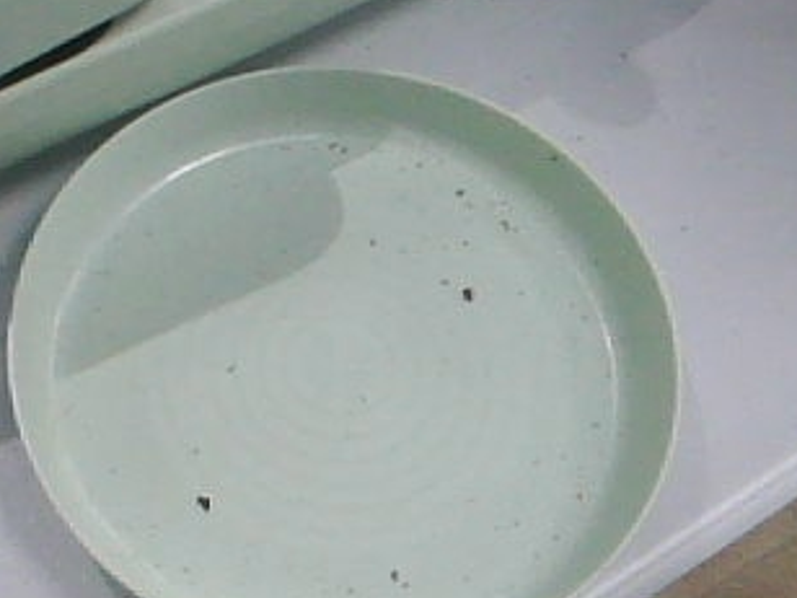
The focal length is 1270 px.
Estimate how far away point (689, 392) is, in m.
0.379
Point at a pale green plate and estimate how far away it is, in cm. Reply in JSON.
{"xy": [345, 353], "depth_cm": 37.5}
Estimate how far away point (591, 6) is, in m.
0.433
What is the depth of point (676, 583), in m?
0.363
